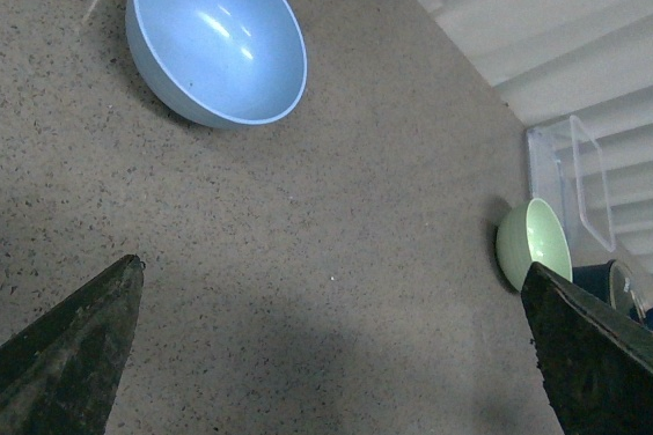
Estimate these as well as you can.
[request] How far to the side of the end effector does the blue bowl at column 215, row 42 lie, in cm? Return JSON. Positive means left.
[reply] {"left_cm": 6.5}
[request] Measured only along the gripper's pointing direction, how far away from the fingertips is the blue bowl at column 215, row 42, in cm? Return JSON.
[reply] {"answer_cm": 29.0}
